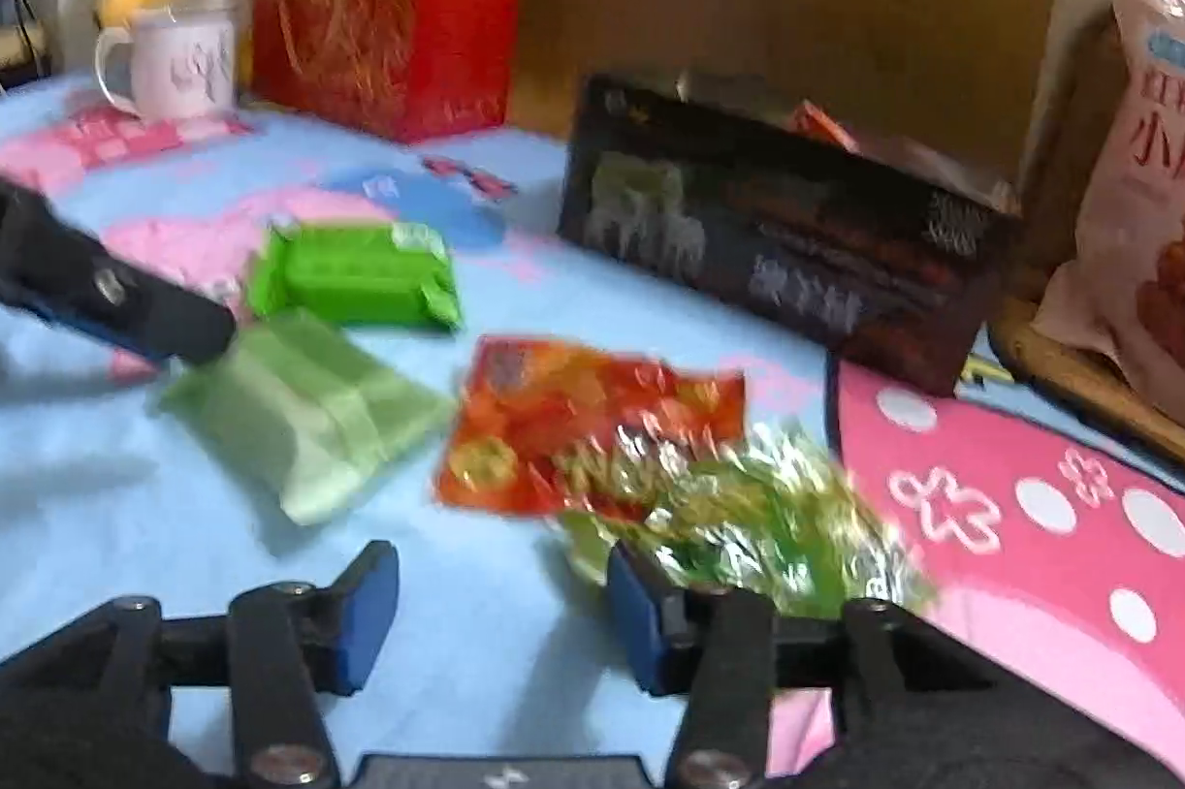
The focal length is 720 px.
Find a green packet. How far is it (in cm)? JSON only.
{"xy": [294, 408], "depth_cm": 19.1}
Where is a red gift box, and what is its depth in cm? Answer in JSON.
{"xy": [385, 28], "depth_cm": 42.7}
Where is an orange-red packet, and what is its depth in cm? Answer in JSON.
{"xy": [547, 413], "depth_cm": 20.8}
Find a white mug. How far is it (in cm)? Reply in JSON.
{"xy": [180, 58], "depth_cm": 45.0}
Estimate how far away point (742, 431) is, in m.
0.208
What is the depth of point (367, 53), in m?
0.446
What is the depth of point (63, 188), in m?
0.363
